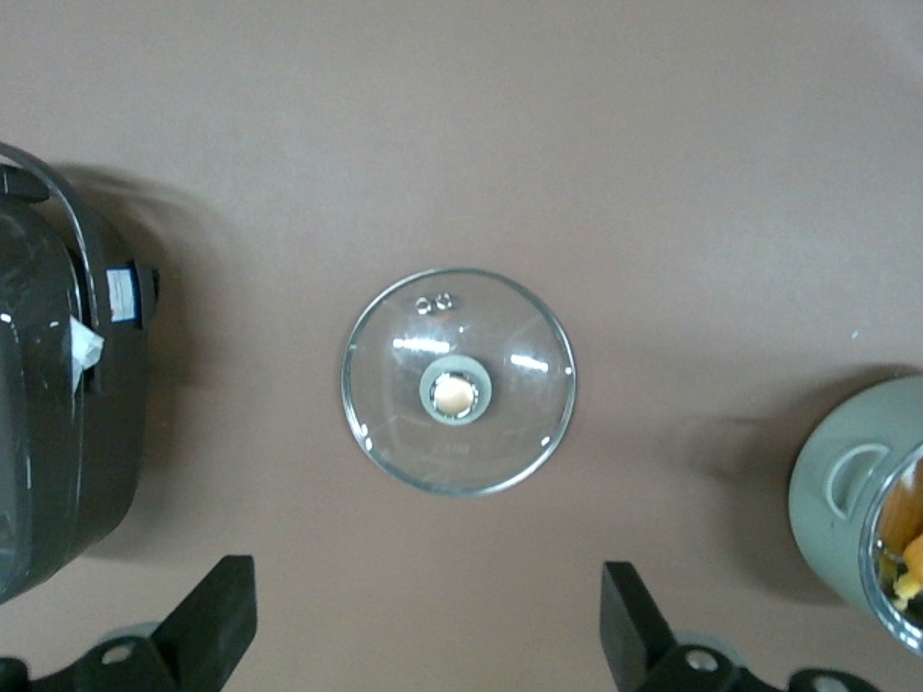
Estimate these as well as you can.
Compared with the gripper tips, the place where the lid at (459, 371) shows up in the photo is higher.
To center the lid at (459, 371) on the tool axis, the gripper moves 0cm right and 3cm up.
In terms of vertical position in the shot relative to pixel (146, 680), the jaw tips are further up.
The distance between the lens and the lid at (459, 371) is 56cm.
